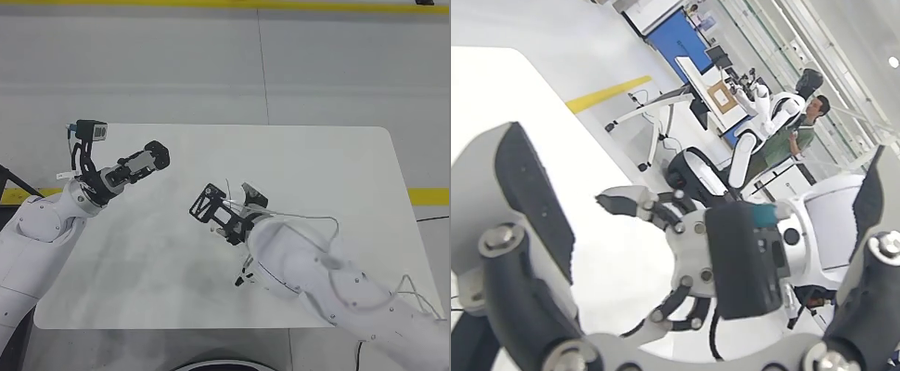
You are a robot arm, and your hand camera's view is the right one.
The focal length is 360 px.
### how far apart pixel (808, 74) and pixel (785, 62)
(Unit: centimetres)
roughly 321 centimeters

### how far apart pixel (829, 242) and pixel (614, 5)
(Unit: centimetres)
roughly 547 centimeters

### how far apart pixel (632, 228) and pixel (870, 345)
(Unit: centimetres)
roughly 66 centimeters

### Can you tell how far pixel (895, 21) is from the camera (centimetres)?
roughly 434 centimeters

